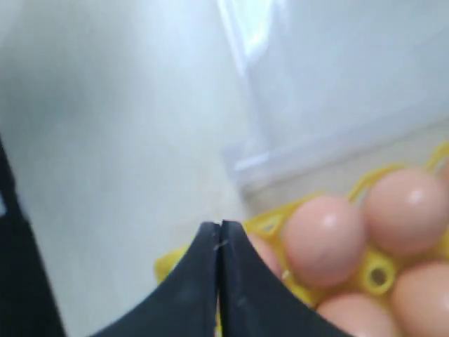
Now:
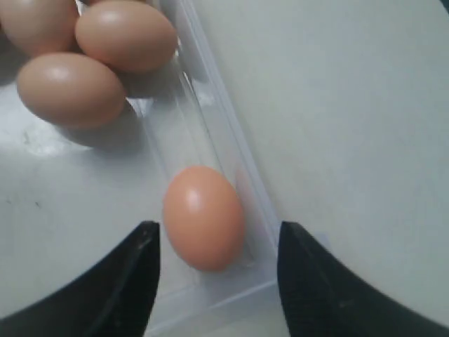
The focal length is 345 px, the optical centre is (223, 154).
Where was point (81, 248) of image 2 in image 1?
out of view
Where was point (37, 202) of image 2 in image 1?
out of view
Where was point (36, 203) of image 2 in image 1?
out of view
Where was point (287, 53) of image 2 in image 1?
out of view
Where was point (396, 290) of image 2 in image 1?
out of view
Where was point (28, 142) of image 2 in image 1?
out of view
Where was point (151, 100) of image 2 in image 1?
out of view
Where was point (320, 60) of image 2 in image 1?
out of view
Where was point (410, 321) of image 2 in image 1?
on the gripper
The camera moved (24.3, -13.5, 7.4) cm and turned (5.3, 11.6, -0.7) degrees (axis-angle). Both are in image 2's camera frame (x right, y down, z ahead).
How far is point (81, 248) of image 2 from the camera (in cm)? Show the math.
Match in image 1: out of view, so can't triangulate
Depth by eye ≈ 20.3 cm
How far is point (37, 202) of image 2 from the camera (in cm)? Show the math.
Match in image 1: out of view, so can't triangulate
Depth by eye ≈ 20.6 cm
